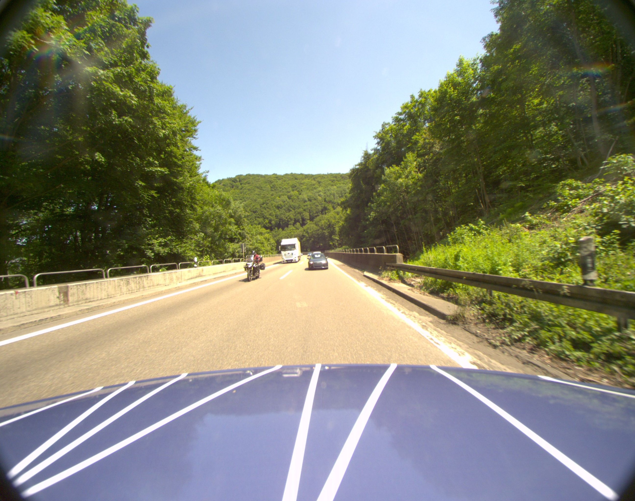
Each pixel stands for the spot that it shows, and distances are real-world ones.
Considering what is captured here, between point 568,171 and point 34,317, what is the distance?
3039 cm

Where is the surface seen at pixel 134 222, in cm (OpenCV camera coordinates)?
(-1242, -202, 1505)

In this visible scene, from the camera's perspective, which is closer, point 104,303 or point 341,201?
point 104,303

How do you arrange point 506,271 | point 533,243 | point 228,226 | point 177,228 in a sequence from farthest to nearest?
1. point 228,226
2. point 177,228
3. point 533,243
4. point 506,271

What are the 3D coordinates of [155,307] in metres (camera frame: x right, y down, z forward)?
(-5.62, 1.88, 7.68)

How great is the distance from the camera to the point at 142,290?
9777 mm

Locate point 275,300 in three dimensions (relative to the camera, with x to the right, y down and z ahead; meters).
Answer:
(-1.54, 1.67, 7.87)

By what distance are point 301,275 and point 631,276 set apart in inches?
539

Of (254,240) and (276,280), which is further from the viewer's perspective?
(254,240)

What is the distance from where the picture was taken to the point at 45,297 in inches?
250

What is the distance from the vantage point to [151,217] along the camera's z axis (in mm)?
16978

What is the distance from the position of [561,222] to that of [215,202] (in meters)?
29.1

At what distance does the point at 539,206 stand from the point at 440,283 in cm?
1305

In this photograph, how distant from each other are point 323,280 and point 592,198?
12410mm

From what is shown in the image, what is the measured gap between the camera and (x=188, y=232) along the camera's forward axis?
861 inches

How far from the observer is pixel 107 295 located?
8.19 m

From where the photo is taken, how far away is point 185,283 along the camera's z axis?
42.2 feet

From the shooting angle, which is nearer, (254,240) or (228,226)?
(228,226)

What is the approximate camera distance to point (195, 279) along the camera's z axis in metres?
14.0

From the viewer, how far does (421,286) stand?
737cm

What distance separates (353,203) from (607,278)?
201ft

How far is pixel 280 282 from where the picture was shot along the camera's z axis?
495 inches

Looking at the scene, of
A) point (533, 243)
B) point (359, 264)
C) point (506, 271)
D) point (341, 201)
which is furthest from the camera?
point (341, 201)
